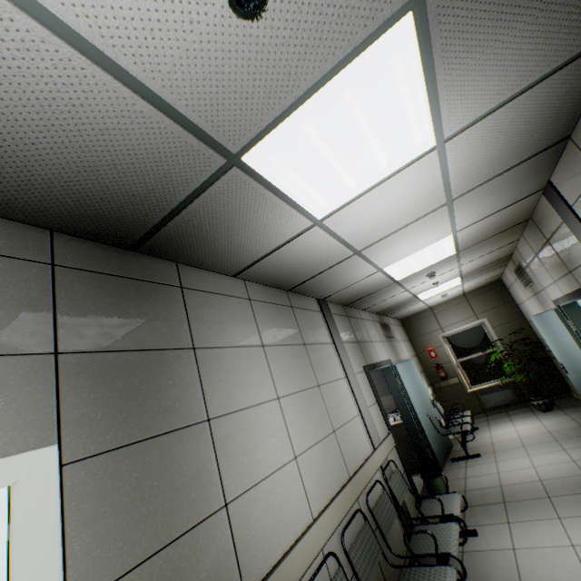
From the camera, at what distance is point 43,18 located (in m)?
0.87

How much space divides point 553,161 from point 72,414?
414 cm

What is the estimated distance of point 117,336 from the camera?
165 centimetres

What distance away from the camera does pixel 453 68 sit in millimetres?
1468

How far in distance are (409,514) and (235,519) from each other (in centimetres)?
297

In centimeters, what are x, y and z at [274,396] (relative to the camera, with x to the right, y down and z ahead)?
(-14, 93, 255)

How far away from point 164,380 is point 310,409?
64.0 inches

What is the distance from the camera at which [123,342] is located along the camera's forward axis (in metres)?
1.67

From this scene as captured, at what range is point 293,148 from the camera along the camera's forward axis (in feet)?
5.28

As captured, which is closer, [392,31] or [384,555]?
[392,31]

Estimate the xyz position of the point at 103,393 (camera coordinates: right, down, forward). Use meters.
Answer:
(-0.94, 0.52, 1.46)

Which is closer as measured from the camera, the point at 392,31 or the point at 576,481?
the point at 392,31

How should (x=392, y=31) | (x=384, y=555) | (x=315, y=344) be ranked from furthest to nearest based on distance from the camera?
(x=315, y=344)
(x=384, y=555)
(x=392, y=31)

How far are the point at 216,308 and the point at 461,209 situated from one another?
8.86 ft

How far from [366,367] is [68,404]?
416 centimetres

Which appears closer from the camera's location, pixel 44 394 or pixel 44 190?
pixel 44 394

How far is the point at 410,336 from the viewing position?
932 centimetres

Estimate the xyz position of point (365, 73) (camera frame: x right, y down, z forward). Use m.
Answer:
(0.35, -1.00, 1.34)

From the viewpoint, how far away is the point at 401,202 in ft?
8.34

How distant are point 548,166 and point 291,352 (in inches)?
123

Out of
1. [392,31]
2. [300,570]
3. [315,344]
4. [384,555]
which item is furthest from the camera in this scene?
[315,344]

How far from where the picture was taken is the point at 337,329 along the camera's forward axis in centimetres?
441

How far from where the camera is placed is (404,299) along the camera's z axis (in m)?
6.53
